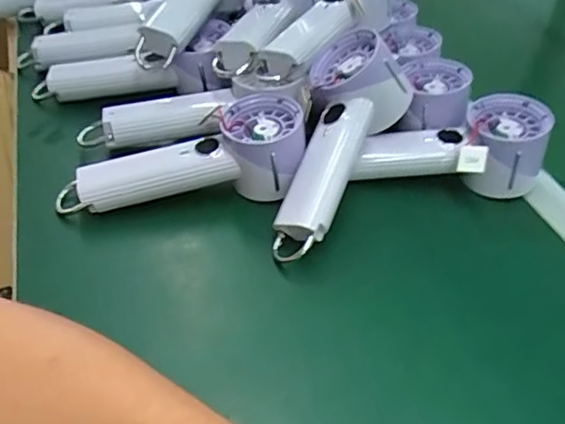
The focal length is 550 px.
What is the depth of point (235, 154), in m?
0.393
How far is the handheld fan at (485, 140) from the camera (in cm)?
43.4
